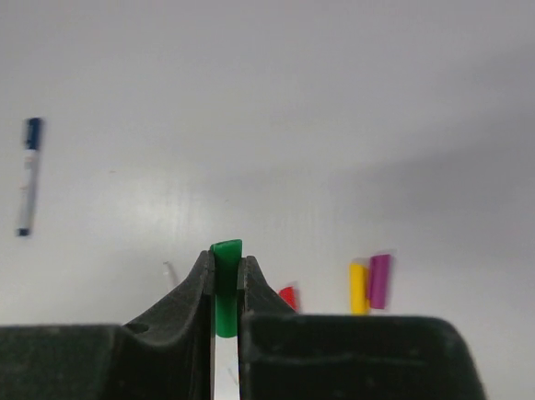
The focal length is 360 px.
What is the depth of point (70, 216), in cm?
37.9
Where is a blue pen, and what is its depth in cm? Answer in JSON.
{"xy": [34, 123], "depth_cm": 41.6}
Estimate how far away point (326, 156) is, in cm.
31.1
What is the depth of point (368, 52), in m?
0.321
